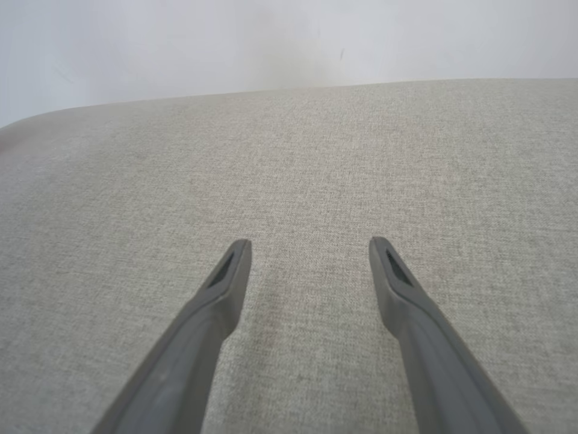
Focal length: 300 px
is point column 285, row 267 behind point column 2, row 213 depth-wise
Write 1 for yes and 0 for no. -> 0
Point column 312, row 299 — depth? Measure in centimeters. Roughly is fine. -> 12
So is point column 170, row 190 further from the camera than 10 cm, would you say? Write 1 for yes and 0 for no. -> 1
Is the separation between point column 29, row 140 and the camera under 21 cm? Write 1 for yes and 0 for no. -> 0
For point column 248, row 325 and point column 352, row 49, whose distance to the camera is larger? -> point column 352, row 49
